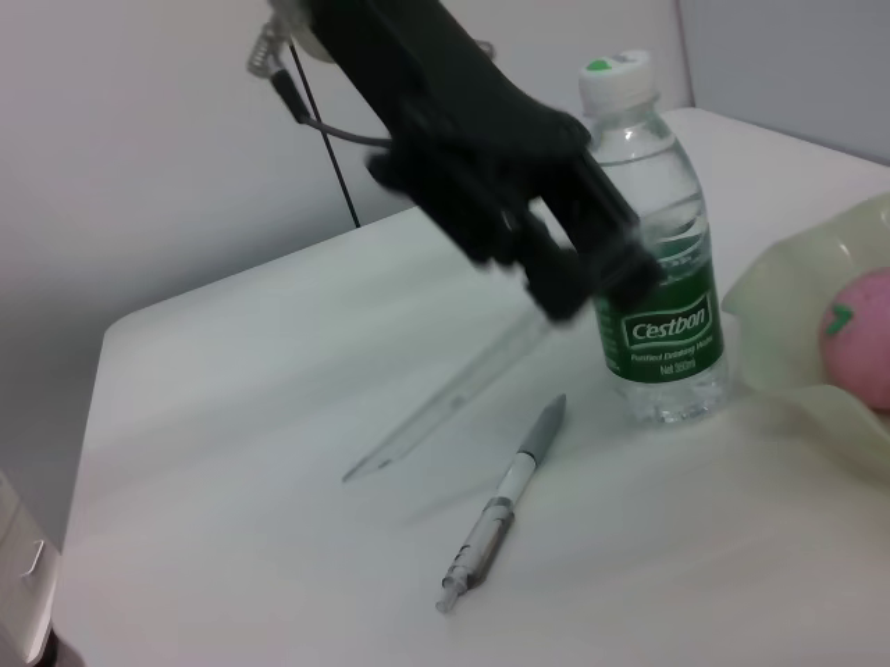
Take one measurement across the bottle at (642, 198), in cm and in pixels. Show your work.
Actual span: about 18.0 cm
Endpoints: (623, 53), (672, 421)
Span in the image = sqrt((672 - 623)^2 + (421 - 53)^2) = 371 px
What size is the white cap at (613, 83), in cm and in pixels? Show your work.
Actual span: about 3.1 cm
Endpoints: (580, 92), (653, 73)
Span in the image = sqrt((653 - 580)^2 + (92 - 73)^2) = 75 px
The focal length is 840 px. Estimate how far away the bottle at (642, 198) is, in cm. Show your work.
Distance from the camera = focal length * actual span / span in the image = 840 * 18.0 / 371 = 40.8 cm
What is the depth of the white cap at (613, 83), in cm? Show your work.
Distance from the camera = focal length * actual span / span in the image = 840 * 3.1 / 75 = 34.7 cm
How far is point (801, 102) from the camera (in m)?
0.682
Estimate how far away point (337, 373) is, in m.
0.574
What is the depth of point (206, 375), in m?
0.626
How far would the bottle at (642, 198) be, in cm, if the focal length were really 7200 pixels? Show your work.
Distance from the camera = focal length * actual span / span in the image = 7200 * 18.0 / 371 = 349.3 cm
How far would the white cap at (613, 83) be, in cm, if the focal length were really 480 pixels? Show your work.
Distance from the camera = focal length * actual span / span in the image = 480 * 3.1 / 75 = 19.8 cm
